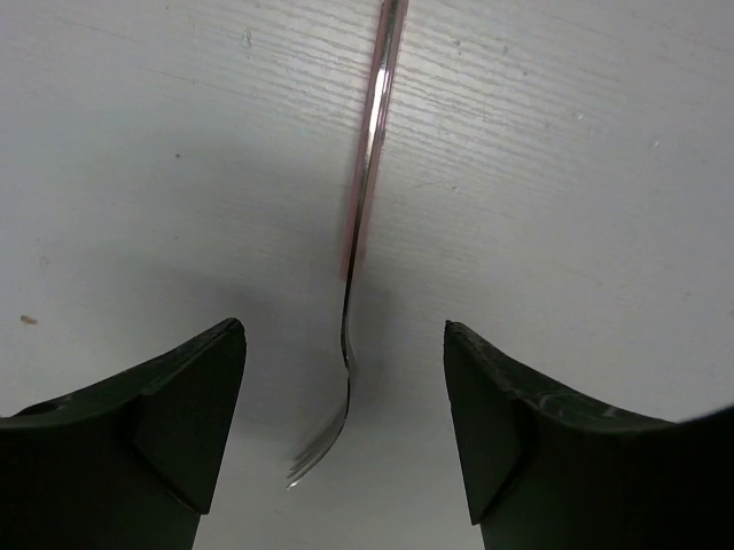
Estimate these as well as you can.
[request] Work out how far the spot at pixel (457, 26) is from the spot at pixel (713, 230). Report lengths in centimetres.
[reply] 14.0
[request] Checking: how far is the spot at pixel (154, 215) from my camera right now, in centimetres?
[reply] 18.4
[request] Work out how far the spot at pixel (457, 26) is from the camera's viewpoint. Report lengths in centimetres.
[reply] 16.7
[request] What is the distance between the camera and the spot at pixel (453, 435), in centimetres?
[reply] 21.8
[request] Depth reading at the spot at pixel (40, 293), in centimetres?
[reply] 19.2
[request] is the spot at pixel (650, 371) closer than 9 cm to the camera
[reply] no
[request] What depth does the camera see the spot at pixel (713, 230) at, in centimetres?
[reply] 19.2
